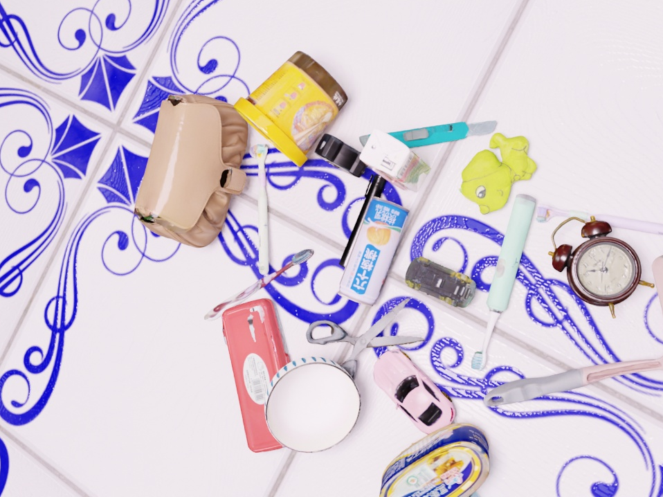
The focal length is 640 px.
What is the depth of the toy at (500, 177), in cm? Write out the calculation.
Opposite edges: (527, 139), (469, 200)
Real size ≈ 10.5 cm
Size in the image = √((527 - 469)² + (200 - 139)²) = 84 px
Distance = focal length · real size / size in the image = 640 · 10.5 / 84 = 80.0 cm
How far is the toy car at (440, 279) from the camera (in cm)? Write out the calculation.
Opposite edges: (407, 268), (473, 296)
Real size ≈ 9.0 cm
Size in the image = √((473 - 407)² + (296 - 268)²) = 72 px
Distance = focal length · real size / size in the image = 640 · 9.0 / 72 = 80.0 cm
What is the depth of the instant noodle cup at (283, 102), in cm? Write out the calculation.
Opposite edges: (325, 70), (265, 138)
Real size ≈ 12.2 cm
Size in the image = √((325 - 265)² + (138 - 70)²) = 91 px
Distance = focal length · real size / size in the image = 640 · 12.2 / 91 = 85.8 cm
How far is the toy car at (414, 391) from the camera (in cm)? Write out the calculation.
Opposite edges: (379, 357), (447, 425)
Real size ≈ 12.1 cm
Size in the image = √((447 - 379)² + (425 - 357)²) = 96 px
Distance = focal length · real size / size in the image = 640 · 12.1 / 96 = 80.7 cm
